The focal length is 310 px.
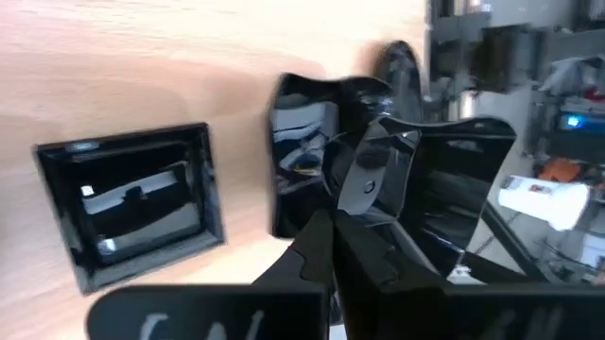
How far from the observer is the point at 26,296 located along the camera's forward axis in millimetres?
130

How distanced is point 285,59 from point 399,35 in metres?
0.11

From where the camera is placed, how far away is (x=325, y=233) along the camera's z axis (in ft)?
0.28

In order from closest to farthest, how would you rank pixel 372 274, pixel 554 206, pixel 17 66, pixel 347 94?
1. pixel 372 274
2. pixel 17 66
3. pixel 347 94
4. pixel 554 206

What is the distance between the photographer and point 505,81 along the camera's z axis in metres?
0.41

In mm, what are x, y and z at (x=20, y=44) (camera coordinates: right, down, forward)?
(-104, -47, 111)

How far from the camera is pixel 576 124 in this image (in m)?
3.13

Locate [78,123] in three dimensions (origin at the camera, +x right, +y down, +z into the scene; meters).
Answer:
(-0.094, -0.021, 0.126)

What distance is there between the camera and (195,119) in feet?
0.51

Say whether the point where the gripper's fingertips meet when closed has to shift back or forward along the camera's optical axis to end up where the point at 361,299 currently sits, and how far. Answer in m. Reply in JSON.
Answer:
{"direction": "back", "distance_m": 0.040}

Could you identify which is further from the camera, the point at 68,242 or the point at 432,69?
the point at 432,69

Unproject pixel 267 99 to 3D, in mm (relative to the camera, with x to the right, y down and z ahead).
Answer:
(-22, -43, 178)

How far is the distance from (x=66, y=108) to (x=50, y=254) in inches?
2.51

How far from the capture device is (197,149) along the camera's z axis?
5.60 inches

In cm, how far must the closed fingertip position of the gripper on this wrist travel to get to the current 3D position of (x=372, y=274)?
4.6

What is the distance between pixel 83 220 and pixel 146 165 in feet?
0.10

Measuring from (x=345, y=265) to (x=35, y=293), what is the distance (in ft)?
0.46

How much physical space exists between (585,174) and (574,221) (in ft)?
2.86

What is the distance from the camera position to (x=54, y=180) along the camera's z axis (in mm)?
112

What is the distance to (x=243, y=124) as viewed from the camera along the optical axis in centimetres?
17.3

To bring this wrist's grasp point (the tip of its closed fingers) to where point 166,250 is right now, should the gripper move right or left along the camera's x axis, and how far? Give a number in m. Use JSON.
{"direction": "left", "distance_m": 0.075}

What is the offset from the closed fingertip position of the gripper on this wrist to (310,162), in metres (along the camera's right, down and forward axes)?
(-0.007, -0.024, 0.037)

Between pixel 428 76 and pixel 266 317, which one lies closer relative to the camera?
pixel 266 317

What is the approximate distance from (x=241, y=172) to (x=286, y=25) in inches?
3.48

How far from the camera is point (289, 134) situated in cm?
14.3

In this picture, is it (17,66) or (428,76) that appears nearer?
(17,66)

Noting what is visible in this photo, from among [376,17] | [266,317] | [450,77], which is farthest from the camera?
[450,77]
